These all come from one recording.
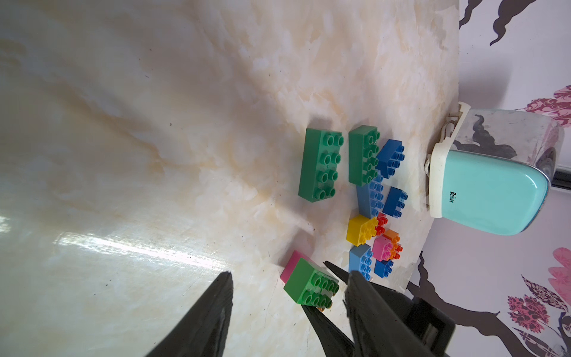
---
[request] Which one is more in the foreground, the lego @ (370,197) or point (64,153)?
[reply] Point (64,153)
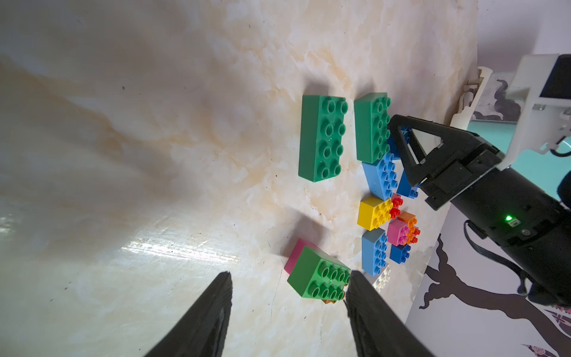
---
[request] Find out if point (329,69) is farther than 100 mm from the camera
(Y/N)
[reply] Y
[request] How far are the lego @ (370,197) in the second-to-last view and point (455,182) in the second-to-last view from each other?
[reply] 325 mm
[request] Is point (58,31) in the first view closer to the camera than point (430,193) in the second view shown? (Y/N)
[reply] Y
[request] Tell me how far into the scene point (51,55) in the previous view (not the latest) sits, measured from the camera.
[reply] 79 mm
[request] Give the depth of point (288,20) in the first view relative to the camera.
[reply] 143 mm
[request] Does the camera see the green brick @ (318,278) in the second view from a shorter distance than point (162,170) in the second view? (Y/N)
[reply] N
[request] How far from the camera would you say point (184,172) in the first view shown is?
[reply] 123 mm
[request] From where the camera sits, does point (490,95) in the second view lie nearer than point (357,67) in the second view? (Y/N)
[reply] N
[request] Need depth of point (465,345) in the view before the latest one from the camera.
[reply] 601 mm
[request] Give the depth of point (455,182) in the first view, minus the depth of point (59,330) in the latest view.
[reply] 359 mm
